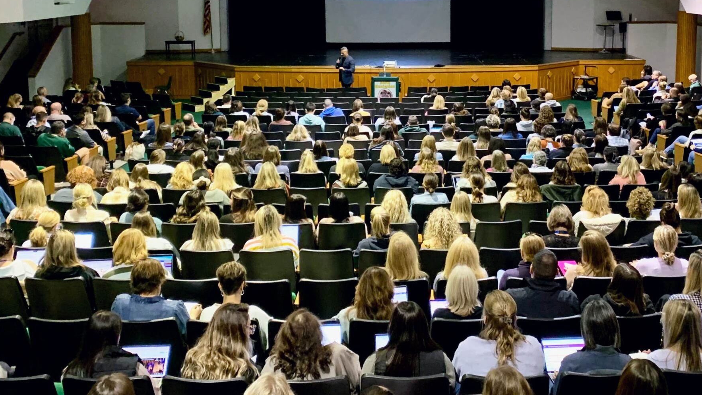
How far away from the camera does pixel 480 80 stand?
1975cm

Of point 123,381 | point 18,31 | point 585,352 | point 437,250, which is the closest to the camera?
point 123,381

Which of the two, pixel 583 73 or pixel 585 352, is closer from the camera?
pixel 585 352

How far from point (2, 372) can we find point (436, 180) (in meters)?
4.16

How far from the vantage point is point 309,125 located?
508 inches

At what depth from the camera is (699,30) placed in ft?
69.1

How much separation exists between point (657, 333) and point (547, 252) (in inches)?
29.2

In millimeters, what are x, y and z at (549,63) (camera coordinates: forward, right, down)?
(20229, 4348, -2930)

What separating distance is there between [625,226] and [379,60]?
14.0 m

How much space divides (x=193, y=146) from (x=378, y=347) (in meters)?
6.08

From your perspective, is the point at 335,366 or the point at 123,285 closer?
the point at 335,366

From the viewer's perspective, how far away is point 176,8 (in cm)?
2348

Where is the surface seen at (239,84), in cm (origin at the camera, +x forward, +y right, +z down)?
(2010, -238, -242)

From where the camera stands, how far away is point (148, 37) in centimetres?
2375

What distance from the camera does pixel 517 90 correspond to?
16840 millimetres

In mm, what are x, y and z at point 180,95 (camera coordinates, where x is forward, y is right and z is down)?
(21658, -3896, -2350)

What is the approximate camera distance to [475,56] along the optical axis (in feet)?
71.6

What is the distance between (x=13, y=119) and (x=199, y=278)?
7087 millimetres

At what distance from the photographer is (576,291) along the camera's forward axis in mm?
5716

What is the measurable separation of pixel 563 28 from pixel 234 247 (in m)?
18.2

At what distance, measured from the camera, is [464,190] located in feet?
28.0

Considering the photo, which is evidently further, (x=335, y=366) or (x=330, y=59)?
(x=330, y=59)

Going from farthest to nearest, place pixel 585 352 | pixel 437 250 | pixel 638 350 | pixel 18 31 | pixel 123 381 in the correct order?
1. pixel 18 31
2. pixel 437 250
3. pixel 638 350
4. pixel 585 352
5. pixel 123 381
